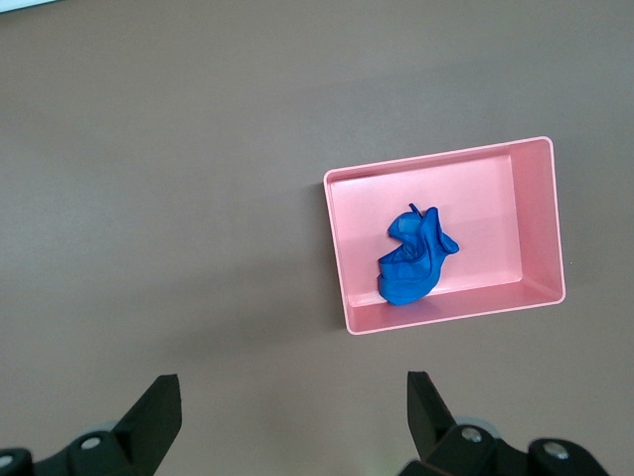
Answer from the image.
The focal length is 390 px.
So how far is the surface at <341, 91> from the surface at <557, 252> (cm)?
About 40.3 centimeters

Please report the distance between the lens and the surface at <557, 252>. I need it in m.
About 0.542 meters

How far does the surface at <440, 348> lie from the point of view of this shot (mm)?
About 658 millimeters

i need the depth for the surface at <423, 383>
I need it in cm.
About 13.5 centimeters

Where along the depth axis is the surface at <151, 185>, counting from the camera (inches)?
About 24.9 inches

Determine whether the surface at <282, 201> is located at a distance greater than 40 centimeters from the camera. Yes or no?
Yes

